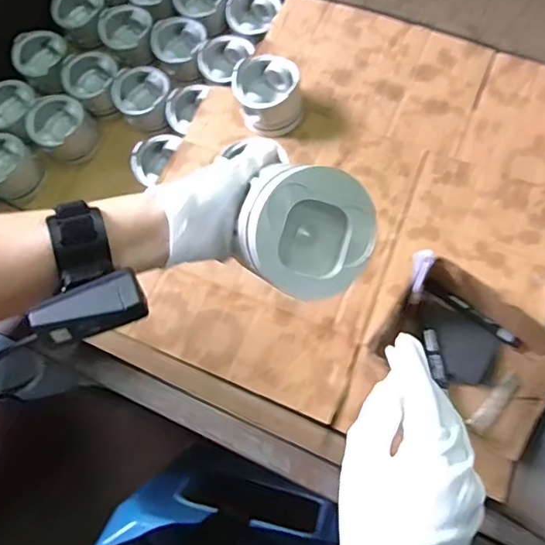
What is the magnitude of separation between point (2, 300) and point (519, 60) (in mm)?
860

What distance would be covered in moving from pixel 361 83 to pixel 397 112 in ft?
0.273

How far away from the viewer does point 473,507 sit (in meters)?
0.294

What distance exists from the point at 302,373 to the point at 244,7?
71.4 cm

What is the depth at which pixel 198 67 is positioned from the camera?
0.905 metres

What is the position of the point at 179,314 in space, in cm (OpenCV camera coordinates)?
(-13.8, 6.0, 77.1)

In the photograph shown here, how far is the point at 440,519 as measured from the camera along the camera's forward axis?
0.926 ft

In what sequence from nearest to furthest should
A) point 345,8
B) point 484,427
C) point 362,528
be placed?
1. point 362,528
2. point 484,427
3. point 345,8

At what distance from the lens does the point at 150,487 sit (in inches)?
26.36

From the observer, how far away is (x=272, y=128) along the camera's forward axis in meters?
0.801

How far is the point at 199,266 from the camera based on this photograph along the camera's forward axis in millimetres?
790

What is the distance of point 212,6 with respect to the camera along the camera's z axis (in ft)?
3.173

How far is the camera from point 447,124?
801mm

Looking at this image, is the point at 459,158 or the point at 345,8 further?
the point at 345,8

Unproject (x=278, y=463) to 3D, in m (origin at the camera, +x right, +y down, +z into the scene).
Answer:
(0.005, 0.127, 0.357)

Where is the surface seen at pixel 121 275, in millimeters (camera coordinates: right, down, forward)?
(-102, 1, 346)

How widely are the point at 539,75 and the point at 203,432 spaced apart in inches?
31.60

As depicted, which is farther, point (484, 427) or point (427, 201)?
point (427, 201)

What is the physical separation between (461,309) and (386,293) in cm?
10.8

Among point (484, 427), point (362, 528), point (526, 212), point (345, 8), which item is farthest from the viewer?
point (345, 8)

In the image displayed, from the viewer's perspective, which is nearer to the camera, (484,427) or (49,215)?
(49,215)

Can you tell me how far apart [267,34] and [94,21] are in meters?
0.346

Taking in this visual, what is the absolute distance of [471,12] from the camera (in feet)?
2.563
